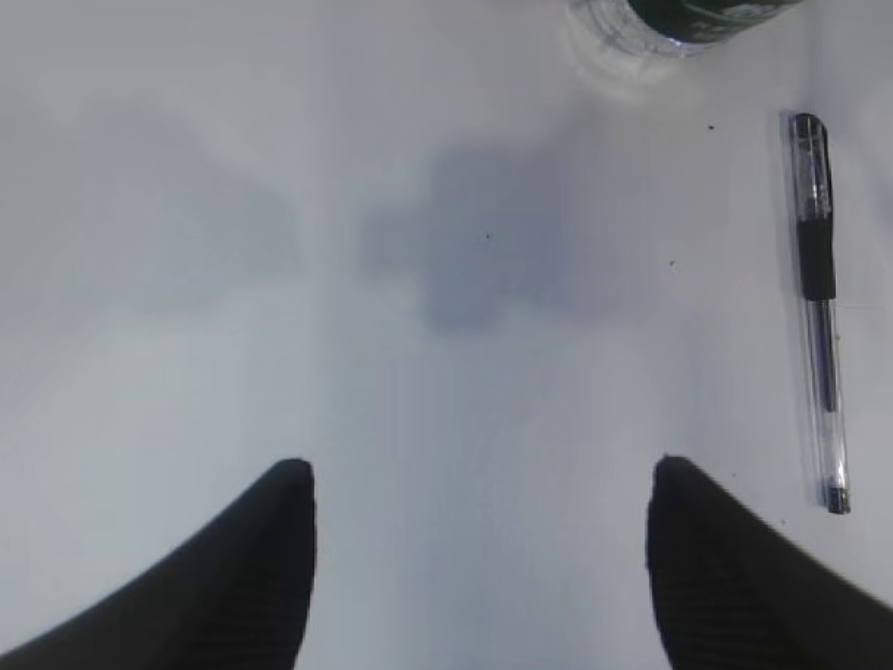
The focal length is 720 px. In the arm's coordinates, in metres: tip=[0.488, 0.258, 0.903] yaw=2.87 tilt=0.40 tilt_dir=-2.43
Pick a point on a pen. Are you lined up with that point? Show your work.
Pen: at (818, 300)
Spot straight below the gripper: (392, 396)
Offset right in the picture ≈ 0.160 m
Offset up in the picture ≈ 0.034 m
Picture right, in the arm's axes = (cos(yaw), sin(yaw)) = (cos(2.87), sin(2.87)) = (-0.963, 0.268)
Picture up, in the arm's axes = (-sin(yaw), cos(yaw)) = (-0.268, -0.963)
Move = offset right × picture right + offset up × picture up = 0.160 × (-0.963, 0.268) + 0.034 × (-0.268, -0.963) = (-0.163, 0.010) m
Goal = tip + move = (0.488, 0.258) + (-0.163, 0.010) = (0.325, 0.268) m
Length of the move = √((-0.163)² + 0.010²) = 0.163 m
Lined up (within 0.02 m)? 0.163 ≥ 0.02, so no
